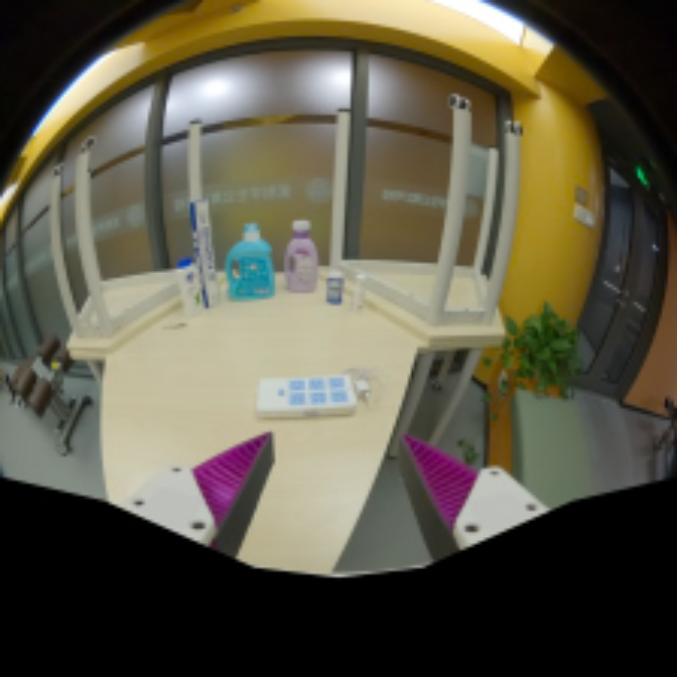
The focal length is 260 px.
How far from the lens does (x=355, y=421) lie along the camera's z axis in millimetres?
521

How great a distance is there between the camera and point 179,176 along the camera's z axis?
2.969 feet

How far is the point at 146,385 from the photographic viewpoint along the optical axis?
1.788 feet

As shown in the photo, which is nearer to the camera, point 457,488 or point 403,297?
point 457,488

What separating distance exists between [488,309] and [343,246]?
0.716 m

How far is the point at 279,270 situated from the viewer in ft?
4.200

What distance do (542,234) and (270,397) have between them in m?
1.568

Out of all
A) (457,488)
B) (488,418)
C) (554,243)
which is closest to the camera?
(457,488)

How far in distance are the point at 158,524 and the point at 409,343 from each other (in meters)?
0.761

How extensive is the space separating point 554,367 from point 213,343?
4.500 ft

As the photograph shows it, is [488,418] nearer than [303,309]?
No

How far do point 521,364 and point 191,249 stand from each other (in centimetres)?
171.4

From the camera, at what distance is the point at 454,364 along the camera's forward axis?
1.746 metres

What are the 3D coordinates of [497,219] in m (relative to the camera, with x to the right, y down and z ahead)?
(0.779, -0.583, 1.032)

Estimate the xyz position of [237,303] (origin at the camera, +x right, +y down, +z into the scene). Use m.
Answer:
(-0.373, -0.124, 0.918)

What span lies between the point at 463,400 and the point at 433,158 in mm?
1476

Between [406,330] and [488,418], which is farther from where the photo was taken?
[488,418]

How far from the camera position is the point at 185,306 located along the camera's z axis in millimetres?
801

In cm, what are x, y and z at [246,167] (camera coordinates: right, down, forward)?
(-42.0, -77.0, 96.3)

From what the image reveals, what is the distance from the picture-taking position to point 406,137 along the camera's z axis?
3.084 feet

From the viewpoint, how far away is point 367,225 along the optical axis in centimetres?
119.2

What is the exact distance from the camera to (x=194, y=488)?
7.8 centimetres

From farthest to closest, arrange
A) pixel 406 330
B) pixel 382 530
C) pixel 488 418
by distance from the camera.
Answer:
1. pixel 488 418
2. pixel 382 530
3. pixel 406 330
